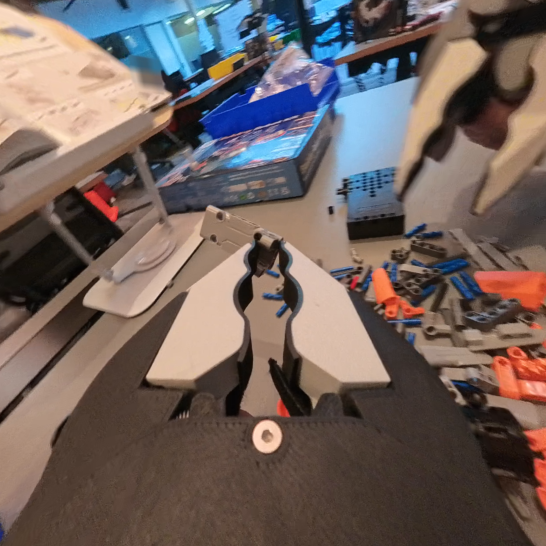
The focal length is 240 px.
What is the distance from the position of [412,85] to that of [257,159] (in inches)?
17.29

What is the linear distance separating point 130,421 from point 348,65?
6.518 ft

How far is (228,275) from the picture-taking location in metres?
0.103

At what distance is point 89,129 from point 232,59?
9.076ft

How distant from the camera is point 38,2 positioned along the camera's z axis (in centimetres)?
445.7

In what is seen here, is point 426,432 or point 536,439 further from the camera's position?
point 536,439

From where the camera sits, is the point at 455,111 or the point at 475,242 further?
the point at 475,242

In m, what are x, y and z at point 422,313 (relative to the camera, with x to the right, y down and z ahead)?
(0.115, 0.031, 0.187)

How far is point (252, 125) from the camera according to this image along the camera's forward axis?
1.770ft

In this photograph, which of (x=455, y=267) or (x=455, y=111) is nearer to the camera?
(x=455, y=111)

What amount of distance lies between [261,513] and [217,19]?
7172 mm

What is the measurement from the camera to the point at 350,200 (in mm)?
282

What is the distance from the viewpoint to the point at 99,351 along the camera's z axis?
0.944ft

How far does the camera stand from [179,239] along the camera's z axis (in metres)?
0.405

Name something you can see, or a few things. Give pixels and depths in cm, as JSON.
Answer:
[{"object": "tabletop", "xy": [292, 220], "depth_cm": 33.9}]

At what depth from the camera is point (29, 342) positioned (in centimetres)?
35.4

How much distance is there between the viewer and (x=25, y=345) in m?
0.354

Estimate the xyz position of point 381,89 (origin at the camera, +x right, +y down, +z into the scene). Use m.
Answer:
(0.268, -0.455, 0.594)
